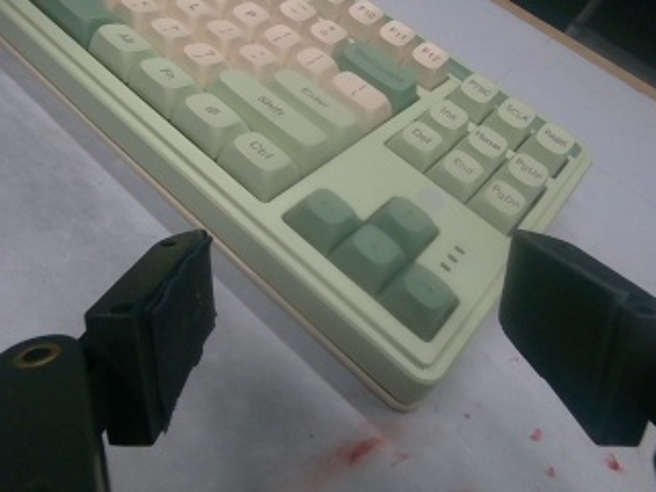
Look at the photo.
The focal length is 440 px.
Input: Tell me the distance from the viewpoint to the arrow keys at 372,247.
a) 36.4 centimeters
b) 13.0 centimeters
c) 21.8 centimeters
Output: b
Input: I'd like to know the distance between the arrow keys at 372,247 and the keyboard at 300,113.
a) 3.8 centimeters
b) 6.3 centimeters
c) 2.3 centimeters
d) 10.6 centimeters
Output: b
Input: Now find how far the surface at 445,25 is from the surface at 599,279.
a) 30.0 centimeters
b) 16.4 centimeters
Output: a
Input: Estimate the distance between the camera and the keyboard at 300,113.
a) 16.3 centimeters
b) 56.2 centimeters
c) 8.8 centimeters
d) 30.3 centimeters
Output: a
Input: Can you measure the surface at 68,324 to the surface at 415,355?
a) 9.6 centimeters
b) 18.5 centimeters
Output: a
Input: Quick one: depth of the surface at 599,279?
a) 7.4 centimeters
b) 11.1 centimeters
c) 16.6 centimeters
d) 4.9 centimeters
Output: a
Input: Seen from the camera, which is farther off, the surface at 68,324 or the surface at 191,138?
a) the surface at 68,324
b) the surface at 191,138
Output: b
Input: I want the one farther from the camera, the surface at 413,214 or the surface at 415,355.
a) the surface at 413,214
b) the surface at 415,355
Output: a
